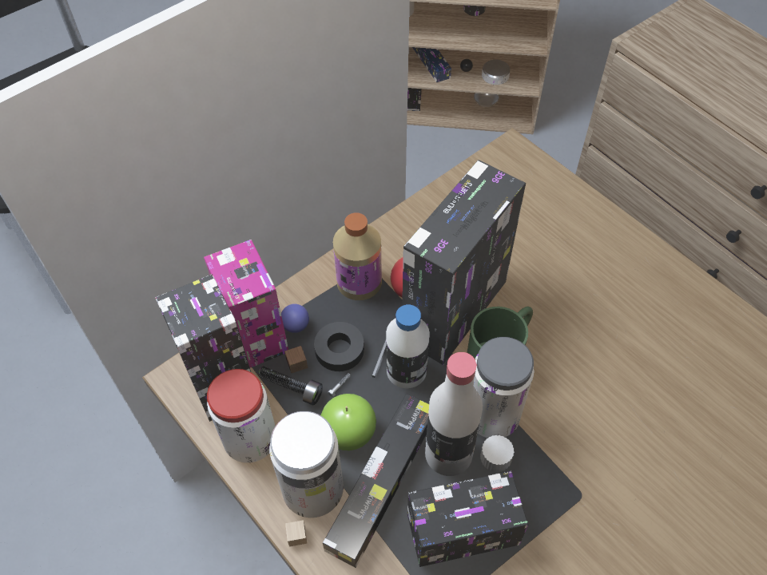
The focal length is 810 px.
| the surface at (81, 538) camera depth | 188.7 cm |
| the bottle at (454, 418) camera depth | 88.7 cm |
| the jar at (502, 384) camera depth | 91.8 cm |
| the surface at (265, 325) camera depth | 103.6 cm |
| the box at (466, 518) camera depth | 90.3 cm |
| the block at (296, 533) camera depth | 95.2 cm |
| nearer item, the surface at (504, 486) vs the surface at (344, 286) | the surface at (504, 486) |
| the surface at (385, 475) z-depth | 97.7 cm |
